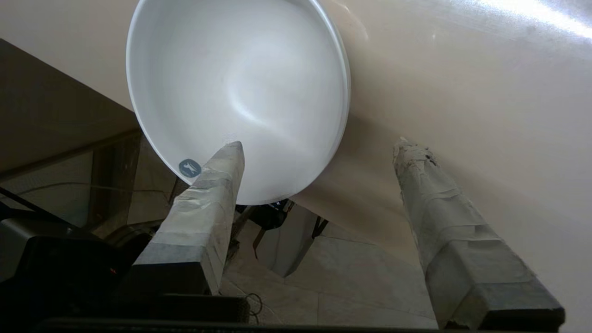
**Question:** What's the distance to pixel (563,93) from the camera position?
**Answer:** 14.9 centimeters

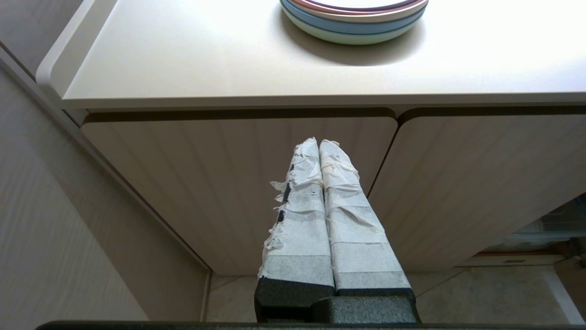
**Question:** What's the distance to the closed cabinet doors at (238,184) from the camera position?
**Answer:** 51.7 centimeters

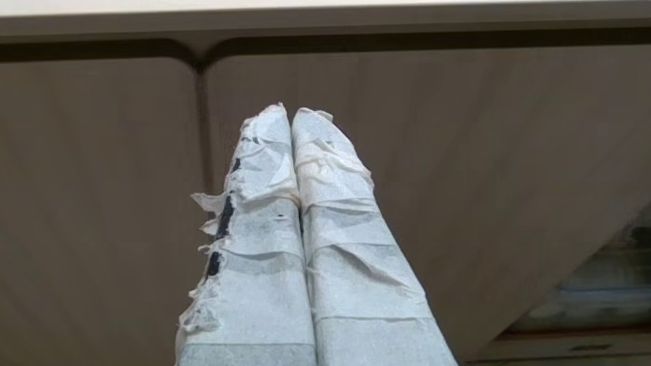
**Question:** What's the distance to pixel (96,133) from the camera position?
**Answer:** 42.2 centimeters

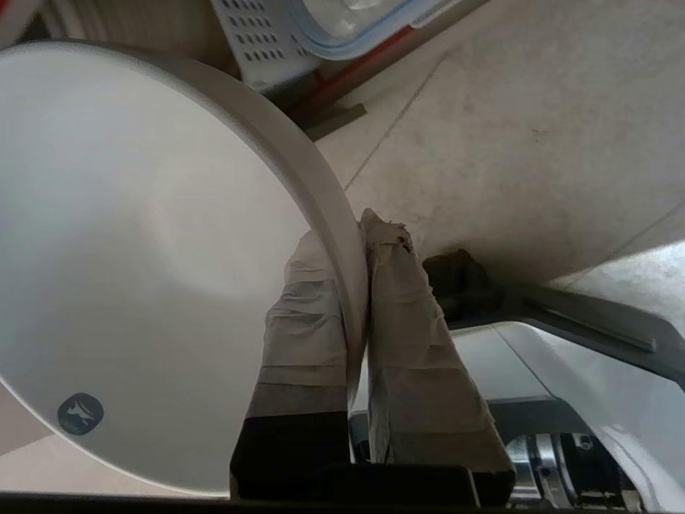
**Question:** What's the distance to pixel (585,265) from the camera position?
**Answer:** 64.1 centimeters

